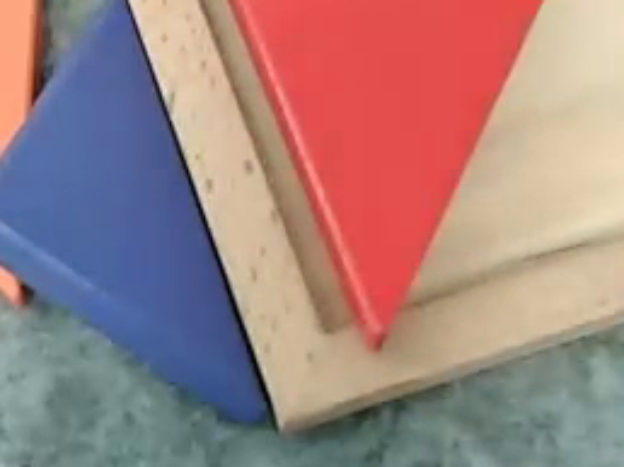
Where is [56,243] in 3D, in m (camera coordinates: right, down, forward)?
(-0.031, 0.001, 0.134)

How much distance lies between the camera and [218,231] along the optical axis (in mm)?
135

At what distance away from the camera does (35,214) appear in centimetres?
13.5

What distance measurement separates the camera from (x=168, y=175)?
13.9 centimetres

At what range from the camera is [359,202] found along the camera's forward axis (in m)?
0.13

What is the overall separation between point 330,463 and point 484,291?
2.8 centimetres

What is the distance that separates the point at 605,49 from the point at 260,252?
5.4 centimetres

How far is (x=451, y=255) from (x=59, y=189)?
5.0cm

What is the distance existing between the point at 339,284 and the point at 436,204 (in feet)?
0.05

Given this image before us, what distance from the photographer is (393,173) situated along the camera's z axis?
0.14 meters

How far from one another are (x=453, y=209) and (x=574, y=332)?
2.1 centimetres

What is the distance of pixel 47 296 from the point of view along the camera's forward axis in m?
0.14

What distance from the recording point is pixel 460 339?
13.5cm

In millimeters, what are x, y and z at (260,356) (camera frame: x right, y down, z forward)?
(-6, 15, 132)

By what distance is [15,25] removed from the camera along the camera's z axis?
148 mm

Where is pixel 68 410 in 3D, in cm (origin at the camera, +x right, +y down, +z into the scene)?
(-3.0, 2.2, 13.4)

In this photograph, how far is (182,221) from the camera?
137 millimetres

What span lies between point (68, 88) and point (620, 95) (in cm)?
7.0
